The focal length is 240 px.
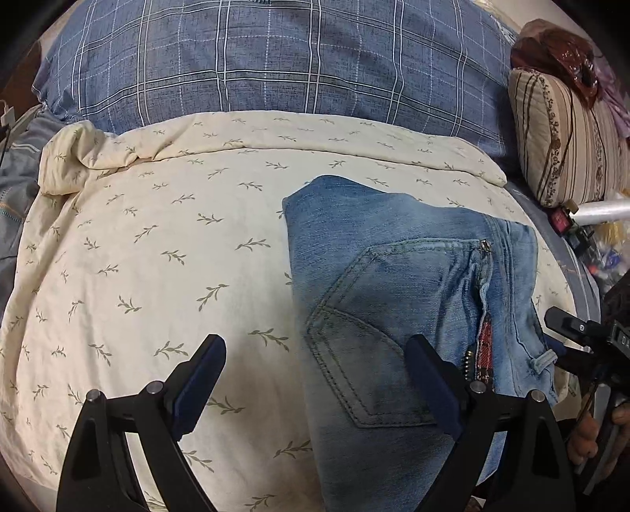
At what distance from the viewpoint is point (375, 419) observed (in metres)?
0.100

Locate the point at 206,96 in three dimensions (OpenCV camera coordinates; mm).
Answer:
(-175, -283, 287)

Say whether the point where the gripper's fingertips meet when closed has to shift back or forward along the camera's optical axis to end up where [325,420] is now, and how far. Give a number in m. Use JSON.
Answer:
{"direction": "back", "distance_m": 0.026}

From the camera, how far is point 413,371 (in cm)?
9.4

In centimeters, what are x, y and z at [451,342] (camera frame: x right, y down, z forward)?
(7.3, 3.8, 10.9)

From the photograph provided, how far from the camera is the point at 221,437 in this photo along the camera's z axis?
0.116 metres

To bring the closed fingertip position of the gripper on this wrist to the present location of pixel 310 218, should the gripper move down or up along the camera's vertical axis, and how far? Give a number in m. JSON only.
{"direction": "up", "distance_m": 0.069}

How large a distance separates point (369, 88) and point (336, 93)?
61 millimetres

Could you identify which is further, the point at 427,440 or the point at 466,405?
the point at 427,440

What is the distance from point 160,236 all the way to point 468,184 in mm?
383

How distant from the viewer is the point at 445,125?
374mm

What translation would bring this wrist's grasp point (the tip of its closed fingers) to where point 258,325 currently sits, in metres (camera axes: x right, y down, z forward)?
(-0.037, 0.002, 0.026)

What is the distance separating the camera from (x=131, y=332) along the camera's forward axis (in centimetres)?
13.6

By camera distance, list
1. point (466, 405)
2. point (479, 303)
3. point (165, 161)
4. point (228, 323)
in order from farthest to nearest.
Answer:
point (165, 161) → point (228, 323) → point (479, 303) → point (466, 405)

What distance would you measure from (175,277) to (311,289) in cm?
11.1

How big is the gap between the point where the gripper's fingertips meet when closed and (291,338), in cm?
3.1

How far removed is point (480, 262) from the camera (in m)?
0.133

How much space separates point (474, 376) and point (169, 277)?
216 millimetres

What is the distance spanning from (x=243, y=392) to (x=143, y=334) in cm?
8.5

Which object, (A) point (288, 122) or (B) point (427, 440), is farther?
(A) point (288, 122)

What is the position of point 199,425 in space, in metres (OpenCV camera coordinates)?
(-0.073, 0.098, 0.117)

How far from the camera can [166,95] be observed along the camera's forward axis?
26.3 cm

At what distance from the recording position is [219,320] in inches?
6.05

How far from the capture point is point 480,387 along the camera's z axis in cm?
6.3

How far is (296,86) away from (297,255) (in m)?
0.332

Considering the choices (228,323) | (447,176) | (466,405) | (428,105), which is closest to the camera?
(466,405)

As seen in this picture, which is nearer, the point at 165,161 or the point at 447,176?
the point at 165,161
